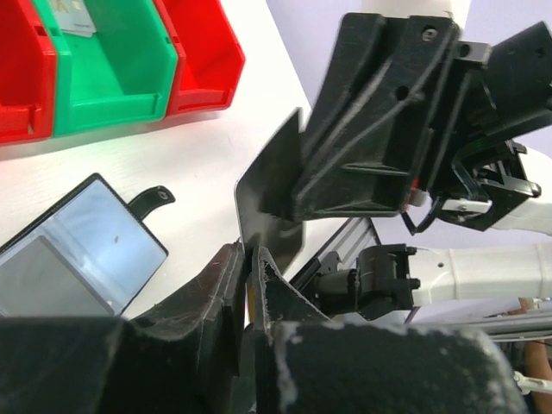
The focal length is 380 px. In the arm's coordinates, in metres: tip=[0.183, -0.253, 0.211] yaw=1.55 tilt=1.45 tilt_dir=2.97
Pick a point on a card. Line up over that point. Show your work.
Card: pixel (273, 185)
Spot straight below the gripper: (38, 319)
Offset right in the picture ≈ 0.000 m
Offset up in the picture ≈ 0.027 m
Picture right, in the arm's axes = (cos(yaw), sin(yaw)) = (cos(1.55), sin(1.55)) = (0.021, 1.000)
Picture up, in the arm's axes = (-sin(yaw), cos(yaw)) = (-1.000, 0.021)
Move = offset right × picture right + offset up × picture up = 0.000 × (0.021, 1.000) + 0.027 × (-1.000, 0.021) = (-0.027, 0.001) m
Goal = tip + move = (0.183, -0.253) + (-0.027, 0.001) = (0.156, -0.252) m
Distance to move = √((-0.027)² + 0.001²) = 0.027 m
Lined up to begin with (within 0.02 m)? 0.027 ≥ 0.02, so no
